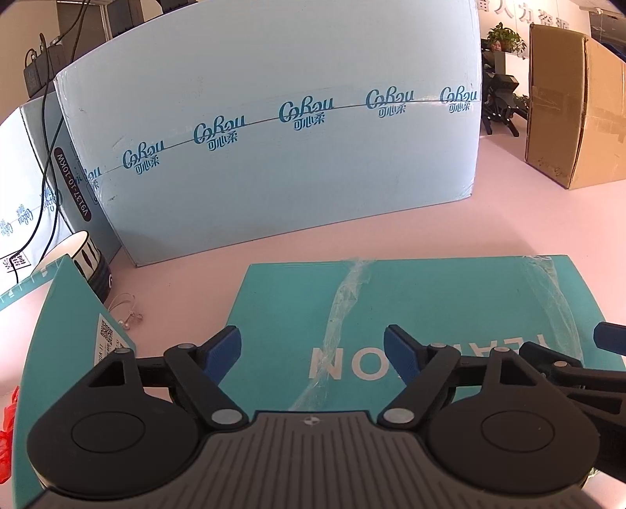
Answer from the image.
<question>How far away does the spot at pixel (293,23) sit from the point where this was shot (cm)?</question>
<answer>Estimated at 19.5 centimeters.</answer>
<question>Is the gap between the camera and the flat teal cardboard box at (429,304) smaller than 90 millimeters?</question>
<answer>no</answer>
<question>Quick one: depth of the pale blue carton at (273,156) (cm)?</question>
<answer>It's roughly 27.5 centimeters from the lens.</answer>
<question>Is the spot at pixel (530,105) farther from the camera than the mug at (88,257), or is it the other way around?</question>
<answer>Farther: the spot at pixel (530,105)</answer>
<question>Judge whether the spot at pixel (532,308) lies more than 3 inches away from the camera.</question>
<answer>yes</answer>
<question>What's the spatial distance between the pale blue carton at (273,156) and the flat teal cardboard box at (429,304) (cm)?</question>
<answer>roughly 19.9 centimeters</answer>
